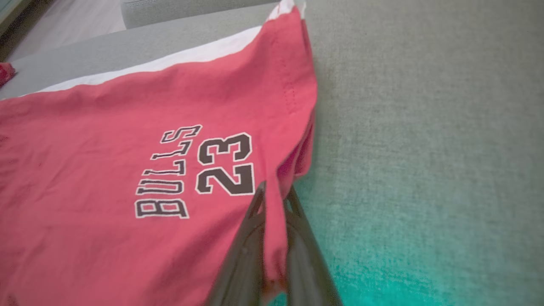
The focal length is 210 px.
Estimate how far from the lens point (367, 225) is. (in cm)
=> about 9.1 cm
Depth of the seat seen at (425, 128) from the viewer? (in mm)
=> about 102 mm
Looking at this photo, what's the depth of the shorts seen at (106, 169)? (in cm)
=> about 11.9 cm
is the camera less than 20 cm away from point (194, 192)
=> yes
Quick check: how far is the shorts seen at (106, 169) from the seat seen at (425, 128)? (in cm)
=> about 17.4 cm
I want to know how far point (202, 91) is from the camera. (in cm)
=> about 12.8 cm
